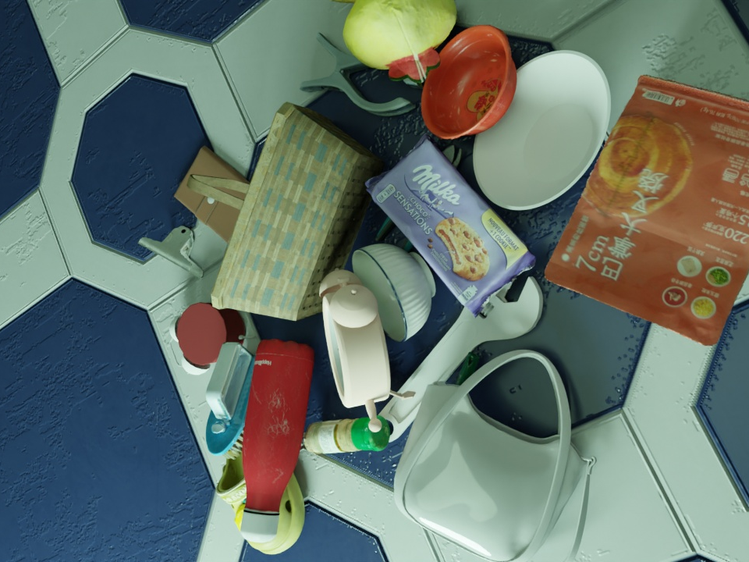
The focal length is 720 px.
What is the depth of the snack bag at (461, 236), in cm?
79.7
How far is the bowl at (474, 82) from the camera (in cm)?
79.4
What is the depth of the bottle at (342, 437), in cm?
87.3
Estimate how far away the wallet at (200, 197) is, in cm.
98.3
